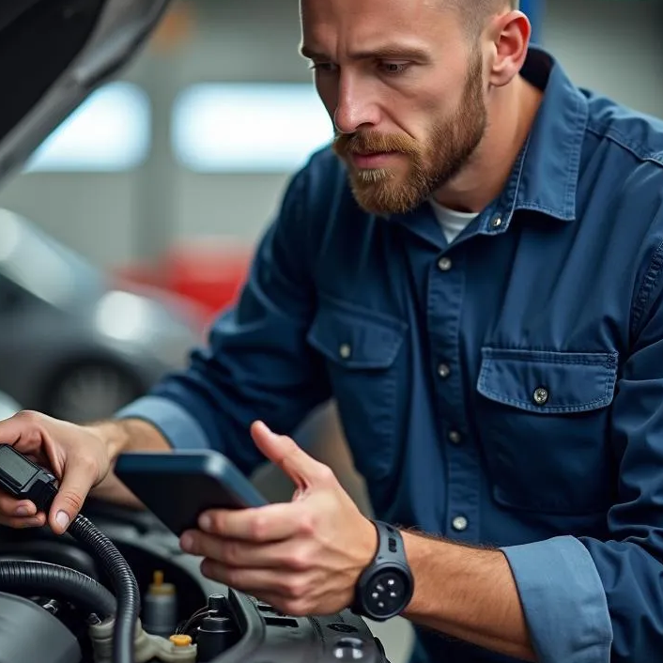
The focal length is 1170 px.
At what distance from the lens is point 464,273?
4.85ft

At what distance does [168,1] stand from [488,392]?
0.73m

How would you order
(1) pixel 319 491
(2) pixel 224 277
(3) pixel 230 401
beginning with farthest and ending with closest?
(2) pixel 224 277
(3) pixel 230 401
(1) pixel 319 491

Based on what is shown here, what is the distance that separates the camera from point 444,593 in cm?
115

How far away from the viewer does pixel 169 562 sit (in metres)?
1.42

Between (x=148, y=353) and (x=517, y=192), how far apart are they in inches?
178

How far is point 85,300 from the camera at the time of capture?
5994 mm

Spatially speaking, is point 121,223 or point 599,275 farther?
point 121,223

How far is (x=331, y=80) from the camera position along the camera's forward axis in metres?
1.39

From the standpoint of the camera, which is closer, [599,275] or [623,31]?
[599,275]

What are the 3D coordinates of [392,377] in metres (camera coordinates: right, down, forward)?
(0.08, 0.06, 1.52)

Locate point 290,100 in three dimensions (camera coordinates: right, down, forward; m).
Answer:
(-0.39, -2.21, 11.13)

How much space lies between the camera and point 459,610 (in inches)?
45.5

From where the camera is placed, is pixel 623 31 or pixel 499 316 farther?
pixel 623 31

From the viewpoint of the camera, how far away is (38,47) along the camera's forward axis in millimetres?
1504

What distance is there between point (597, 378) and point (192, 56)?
10.1 m

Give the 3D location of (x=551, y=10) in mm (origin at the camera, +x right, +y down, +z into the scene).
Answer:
(2003, -2921, 10677)

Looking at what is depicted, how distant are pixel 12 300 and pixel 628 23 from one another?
23.4ft

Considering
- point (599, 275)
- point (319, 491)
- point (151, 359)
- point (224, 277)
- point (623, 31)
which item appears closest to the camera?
point (319, 491)

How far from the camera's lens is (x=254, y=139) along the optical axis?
442 inches

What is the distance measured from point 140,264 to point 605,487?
382 inches

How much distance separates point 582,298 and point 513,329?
9cm

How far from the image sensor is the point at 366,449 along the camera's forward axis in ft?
5.09
